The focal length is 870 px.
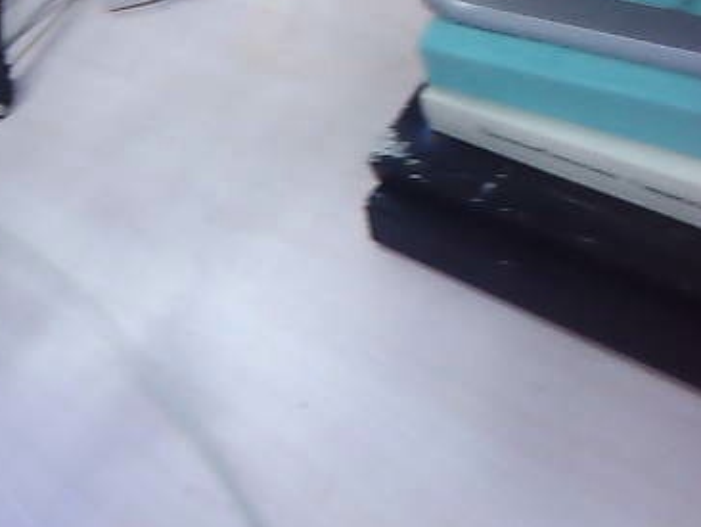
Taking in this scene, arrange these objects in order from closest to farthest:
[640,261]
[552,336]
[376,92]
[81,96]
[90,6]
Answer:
[640,261] → [552,336] → [376,92] → [81,96] → [90,6]

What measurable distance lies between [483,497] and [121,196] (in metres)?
0.262

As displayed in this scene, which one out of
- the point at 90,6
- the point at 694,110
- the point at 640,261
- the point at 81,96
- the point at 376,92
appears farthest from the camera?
the point at 90,6

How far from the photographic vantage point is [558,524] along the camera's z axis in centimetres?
32.2

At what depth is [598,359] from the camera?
353 millimetres

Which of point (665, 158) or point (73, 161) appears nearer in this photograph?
point (665, 158)

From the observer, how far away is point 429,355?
0.372 m

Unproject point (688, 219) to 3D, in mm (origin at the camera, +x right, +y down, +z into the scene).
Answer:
(116, -15, 318)

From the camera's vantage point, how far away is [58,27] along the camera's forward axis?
0.589m

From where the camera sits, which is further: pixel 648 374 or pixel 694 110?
pixel 648 374

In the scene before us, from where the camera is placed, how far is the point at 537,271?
1.147 ft

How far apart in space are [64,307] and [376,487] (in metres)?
0.199

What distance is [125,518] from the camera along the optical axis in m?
0.366

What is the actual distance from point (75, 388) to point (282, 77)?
0.687ft

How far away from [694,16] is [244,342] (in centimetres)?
22.2

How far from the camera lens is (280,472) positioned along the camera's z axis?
1.181 feet

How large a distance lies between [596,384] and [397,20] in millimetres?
244

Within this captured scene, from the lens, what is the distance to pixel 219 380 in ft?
1.290

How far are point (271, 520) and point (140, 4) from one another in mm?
373

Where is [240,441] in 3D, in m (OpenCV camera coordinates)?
(-0.048, 0.077, 0.373)

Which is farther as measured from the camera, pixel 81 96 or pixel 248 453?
pixel 81 96

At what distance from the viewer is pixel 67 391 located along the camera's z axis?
16.23 inches

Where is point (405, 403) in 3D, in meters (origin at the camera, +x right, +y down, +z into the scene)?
(0.022, 0.058, 0.363)
